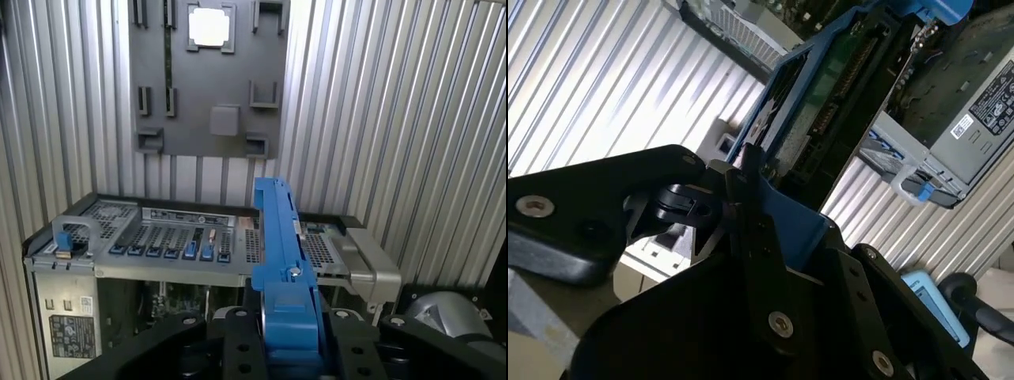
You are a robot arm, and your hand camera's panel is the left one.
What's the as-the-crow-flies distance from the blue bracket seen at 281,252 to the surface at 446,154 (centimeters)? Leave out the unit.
44.6
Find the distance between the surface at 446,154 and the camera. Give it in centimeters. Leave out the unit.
48.9
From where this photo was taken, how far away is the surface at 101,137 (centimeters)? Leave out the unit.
44.7
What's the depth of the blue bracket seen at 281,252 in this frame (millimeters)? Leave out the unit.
163
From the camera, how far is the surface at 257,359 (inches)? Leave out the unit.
3.5
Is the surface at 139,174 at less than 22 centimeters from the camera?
No
